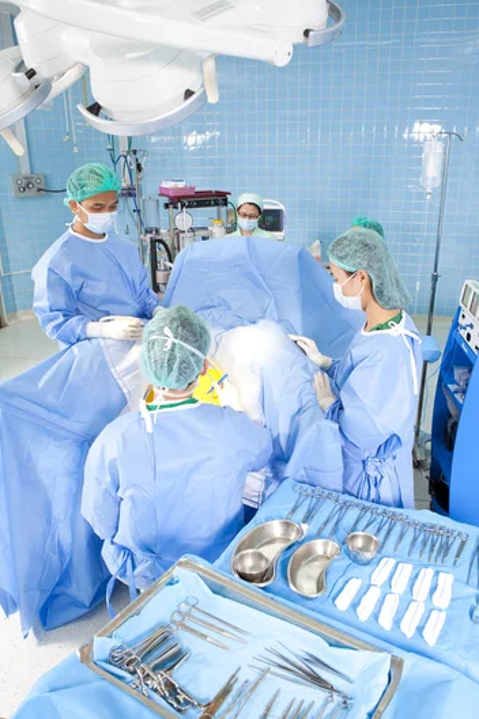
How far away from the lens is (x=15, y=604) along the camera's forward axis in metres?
2.07

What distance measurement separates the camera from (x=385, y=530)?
1521 millimetres

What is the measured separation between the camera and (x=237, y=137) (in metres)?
5.34

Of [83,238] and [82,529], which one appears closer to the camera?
[82,529]

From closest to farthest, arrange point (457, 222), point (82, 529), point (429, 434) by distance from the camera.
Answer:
point (82, 529), point (429, 434), point (457, 222)

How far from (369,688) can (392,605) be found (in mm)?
247

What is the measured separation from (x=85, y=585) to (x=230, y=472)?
94 cm

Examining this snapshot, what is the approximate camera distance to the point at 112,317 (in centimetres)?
240

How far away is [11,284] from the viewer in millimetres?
5701

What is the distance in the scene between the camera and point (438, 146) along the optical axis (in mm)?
3006

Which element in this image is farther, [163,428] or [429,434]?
[429,434]

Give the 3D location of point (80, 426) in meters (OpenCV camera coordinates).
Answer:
(-0.57, 0.24, 2.07)

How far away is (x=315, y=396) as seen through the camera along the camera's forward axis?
6.68 ft

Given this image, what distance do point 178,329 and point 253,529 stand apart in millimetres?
576

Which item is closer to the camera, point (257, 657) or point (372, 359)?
point (257, 657)

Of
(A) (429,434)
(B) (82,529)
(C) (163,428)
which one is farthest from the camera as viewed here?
(A) (429,434)

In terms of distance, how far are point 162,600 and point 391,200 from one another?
458 cm

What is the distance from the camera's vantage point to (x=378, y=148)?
16.5ft

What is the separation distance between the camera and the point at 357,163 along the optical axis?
5.11 metres

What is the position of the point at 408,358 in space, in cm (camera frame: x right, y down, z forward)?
(54, 0, 180)

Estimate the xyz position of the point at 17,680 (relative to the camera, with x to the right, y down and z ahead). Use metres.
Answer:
(-0.77, 1.12, 1.97)

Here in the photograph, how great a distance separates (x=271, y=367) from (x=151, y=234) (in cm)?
221

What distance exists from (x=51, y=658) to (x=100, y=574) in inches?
12.7
